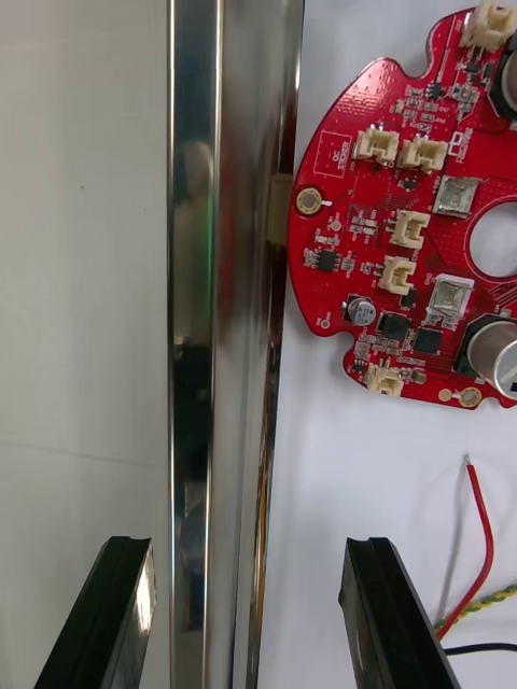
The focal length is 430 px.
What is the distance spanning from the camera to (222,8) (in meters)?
0.081

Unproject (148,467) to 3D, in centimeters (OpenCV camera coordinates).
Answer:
(-3.6, 4.4, 15.0)

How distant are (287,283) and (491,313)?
0.054 m

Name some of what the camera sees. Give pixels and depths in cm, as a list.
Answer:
- circuit board [415, 247]: 9.8 cm
- metal tray [199, 269]: 9.5 cm

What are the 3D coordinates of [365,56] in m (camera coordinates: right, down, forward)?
(0.028, -0.070, 0.103)

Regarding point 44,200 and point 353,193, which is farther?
point 44,200

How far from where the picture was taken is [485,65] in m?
0.091

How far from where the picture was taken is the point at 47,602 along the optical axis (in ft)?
0.594

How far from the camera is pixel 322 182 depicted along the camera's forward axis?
101 millimetres

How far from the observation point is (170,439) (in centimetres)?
10.8

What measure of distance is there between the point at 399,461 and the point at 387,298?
0.054 meters

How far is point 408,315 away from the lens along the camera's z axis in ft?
0.360

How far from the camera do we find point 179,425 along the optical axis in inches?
4.18

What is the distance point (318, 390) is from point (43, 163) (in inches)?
4.18

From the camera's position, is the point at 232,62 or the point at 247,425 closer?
the point at 232,62

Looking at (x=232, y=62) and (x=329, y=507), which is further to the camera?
(x=329, y=507)

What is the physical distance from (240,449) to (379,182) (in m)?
0.079

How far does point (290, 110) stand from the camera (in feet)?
0.354
